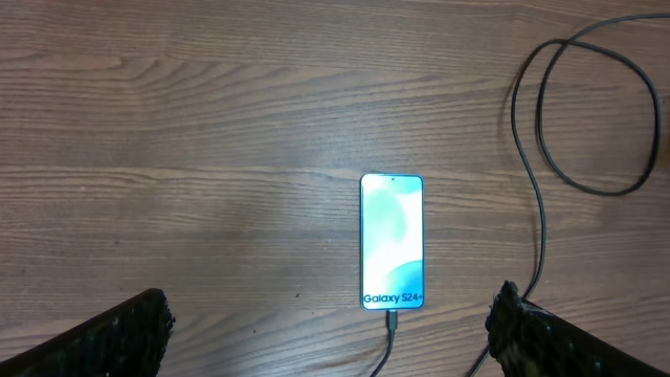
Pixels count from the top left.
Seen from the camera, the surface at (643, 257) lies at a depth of 45.6 centimeters.
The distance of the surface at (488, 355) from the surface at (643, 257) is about 25.8 centimeters.
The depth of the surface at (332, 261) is 39.6 centimeters.
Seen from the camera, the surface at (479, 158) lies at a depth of 42.9 centimeters.
